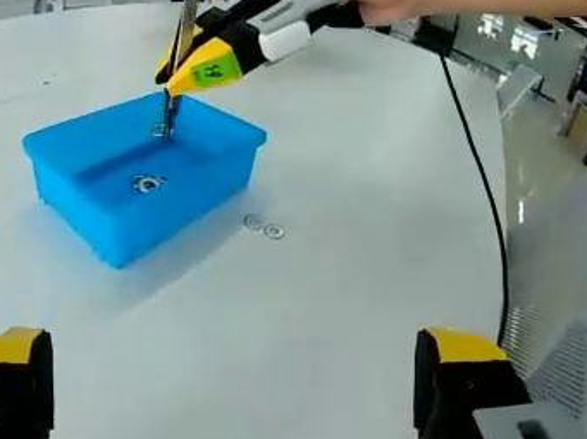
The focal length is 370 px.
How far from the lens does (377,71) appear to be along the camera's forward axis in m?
0.855

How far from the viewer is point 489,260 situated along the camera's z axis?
1.078ft

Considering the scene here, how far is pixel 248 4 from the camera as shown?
22.4 centimetres

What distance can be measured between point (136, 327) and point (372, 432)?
0.146m

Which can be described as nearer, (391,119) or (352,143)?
(352,143)

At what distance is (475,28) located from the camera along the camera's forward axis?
15.899 feet

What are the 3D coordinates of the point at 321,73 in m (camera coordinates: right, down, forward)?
(0.063, -0.294, 0.697)

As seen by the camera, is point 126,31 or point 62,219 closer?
point 62,219

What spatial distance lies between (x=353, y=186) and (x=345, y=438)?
253 millimetres

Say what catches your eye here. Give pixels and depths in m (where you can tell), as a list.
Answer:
- loose washers (271, 229): 0.287 m
- black cable (482, 173)
- container (88, 190)

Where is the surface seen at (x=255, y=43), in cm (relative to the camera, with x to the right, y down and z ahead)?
(-2.1, -10.8, 20.6)

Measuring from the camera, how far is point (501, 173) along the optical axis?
0.526m

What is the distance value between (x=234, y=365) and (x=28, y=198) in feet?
0.666

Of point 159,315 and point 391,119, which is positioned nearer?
point 159,315

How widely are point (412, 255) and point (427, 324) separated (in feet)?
0.242

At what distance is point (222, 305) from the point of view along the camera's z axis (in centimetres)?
21.9

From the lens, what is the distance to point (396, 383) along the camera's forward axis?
205 millimetres

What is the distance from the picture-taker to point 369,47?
1139 mm
